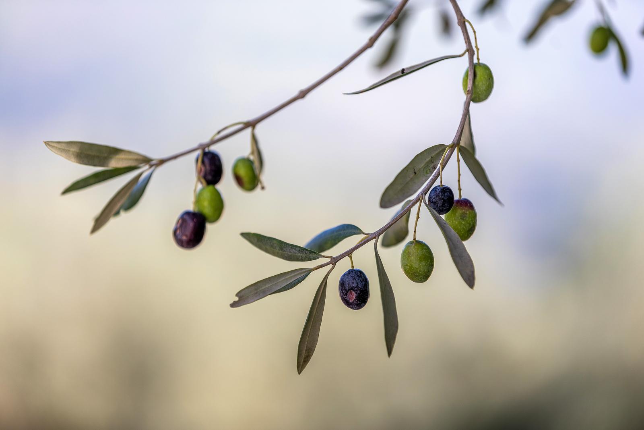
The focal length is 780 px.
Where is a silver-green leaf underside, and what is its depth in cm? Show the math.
Location: (404, 73)
Opposite edges: (344, 93), (462, 55)
Apparent size = √((462 − 344)² + (93 − 55)²) = 124 px
Real size ≈ 5.6 cm
Depth = focal length × real size / apparent size = 780 × 5.6 / 124 = 35.2 cm
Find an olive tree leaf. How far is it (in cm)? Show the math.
Location: (386, 303)
Opposite edges: (376, 238), (390, 356)
Apparent size = √((390 − 376)² + (356 − 238)²) = 119 px
Real size ≈ 5.1 cm
Depth = focal length × real size / apparent size = 780 × 5.1 / 119 = 33.4 cm
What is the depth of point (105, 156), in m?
0.41
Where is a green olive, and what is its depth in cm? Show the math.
Location: (462, 219)
Opposite edges: (460, 198), (465, 239)
Apparent size = √((465 − 460)² + (239 − 198)²) = 41 px
Real size ≈ 1.9 cm
Depth = focal length × real size / apparent size = 780 × 1.9 / 41 = 36.1 cm
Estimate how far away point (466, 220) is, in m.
0.36
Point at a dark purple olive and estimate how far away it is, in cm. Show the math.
Location: (353, 289)
Opposite edges: (352, 269), (356, 310)
Apparent size = √((356 − 352)² + (310 − 269)²) = 41 px
Real size ≈ 1.9 cm
Depth = focal length × real size / apparent size = 780 × 1.9 / 41 = 36.1 cm
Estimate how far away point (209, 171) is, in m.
0.43
